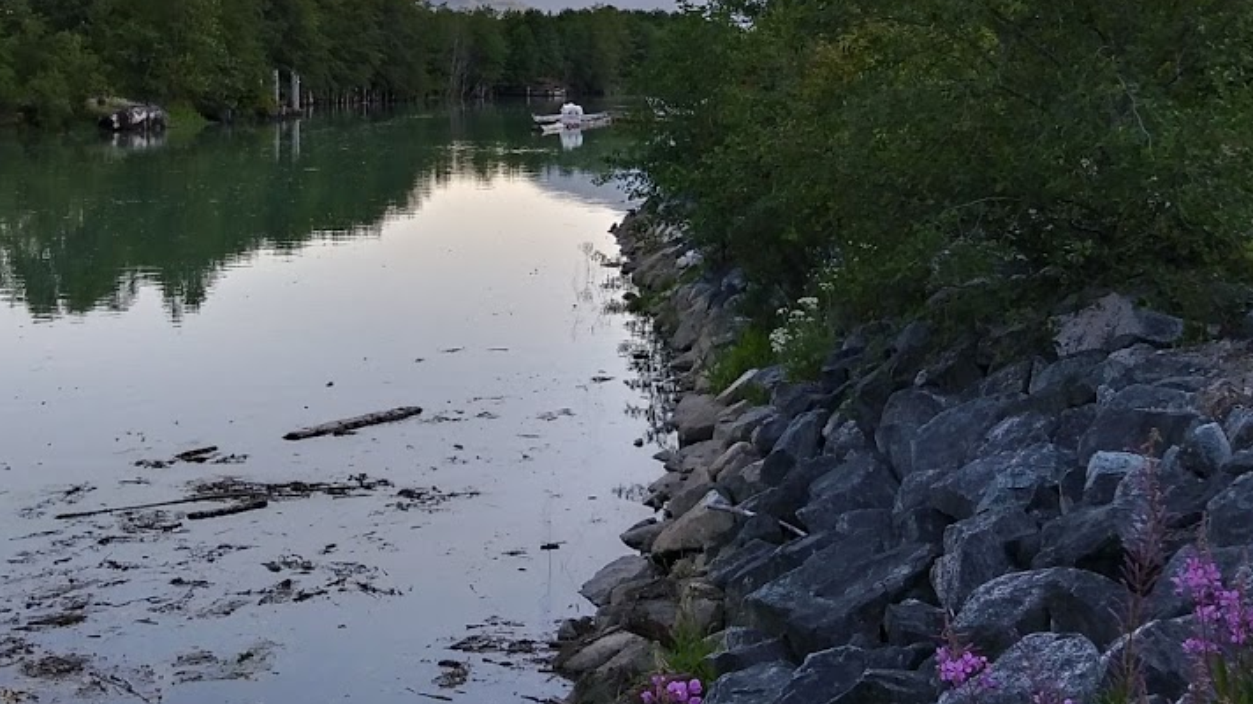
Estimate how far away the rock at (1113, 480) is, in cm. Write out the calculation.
Opposite edges: (1086, 468), (1145, 468)
Physical size ≈ 24.7 cm
Size in the image = 1145 - 1086 = 59 px
Focal length ≈ 1630 px
Depth = focal length * physical size / size in the image = 1630 * 24.7 / 59 = 682.4 cm
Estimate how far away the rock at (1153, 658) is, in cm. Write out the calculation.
Opposite edges: (1103, 658), (1192, 659)
Physical size ≈ 25.4 cm
Size in the image = sqrt((1192 - 1103)^2 + (659 - 658)^2) = 89 px
Depth = focal length * physical size / size in the image = 1630 * 25.4 / 89 = 465.2 cm
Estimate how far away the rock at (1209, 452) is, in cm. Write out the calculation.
Opposite edges: (1207, 420), (1207, 477)
Physical size ≈ 23.5 cm
Size in the image = 477 - 420 = 57 px
Depth = focal length * physical size / size in the image = 1630 * 23.5 / 57 = 672.0 cm
